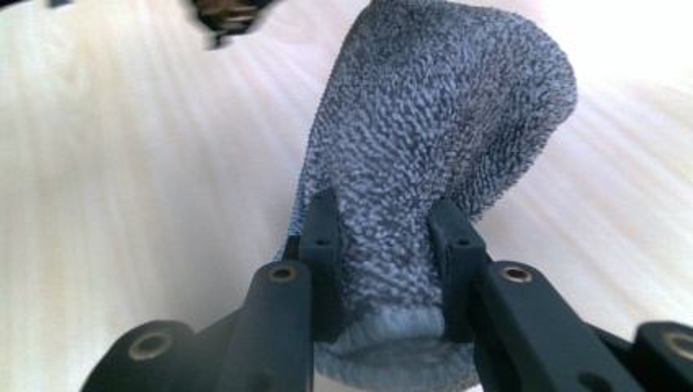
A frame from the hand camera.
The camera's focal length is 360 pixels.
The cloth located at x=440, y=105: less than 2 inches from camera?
no
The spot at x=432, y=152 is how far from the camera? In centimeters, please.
9.1
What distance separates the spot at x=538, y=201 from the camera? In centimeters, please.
19.2
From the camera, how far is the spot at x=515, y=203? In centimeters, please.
19.2
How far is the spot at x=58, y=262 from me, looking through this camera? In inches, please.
7.7
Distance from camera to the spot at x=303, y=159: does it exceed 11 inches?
no
